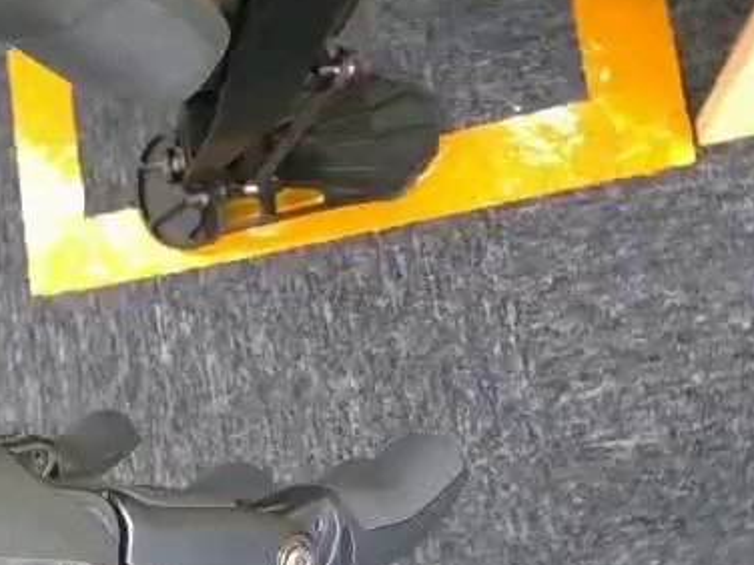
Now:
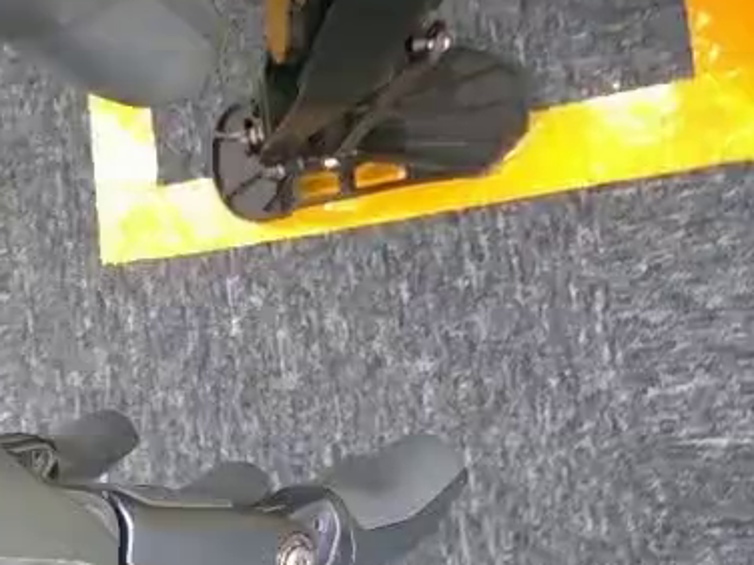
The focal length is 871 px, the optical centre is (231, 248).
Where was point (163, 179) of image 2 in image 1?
[90, 211]
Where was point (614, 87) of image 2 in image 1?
[515, 110]
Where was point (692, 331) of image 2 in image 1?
[598, 338]
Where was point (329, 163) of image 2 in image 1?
[250, 189]
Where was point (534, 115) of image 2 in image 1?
[443, 138]
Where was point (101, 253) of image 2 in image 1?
[30, 285]
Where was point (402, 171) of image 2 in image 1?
[320, 195]
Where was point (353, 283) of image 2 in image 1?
[279, 305]
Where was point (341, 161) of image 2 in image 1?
[262, 187]
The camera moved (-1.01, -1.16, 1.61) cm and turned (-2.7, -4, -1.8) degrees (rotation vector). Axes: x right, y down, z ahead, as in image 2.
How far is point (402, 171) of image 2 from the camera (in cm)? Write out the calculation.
In image 1: (320, 195)
Lens distortion: small
Corrected for the turn = (320, 195) rotated by (2.7, 4, 1.8) degrees = (385, 157)
Shift in x = 385 - 402 = -17 px
Pixels from centre = 385 - 231 = 154 px
Depth = (focal length * move right - pixels from centre * move ahead) / shift = (871 * (-1.01) - 154 * 1.61) / (-17) = (-879.71 - 247.94) / (-17) = -1127.65 / (-17) = 66.3 cm
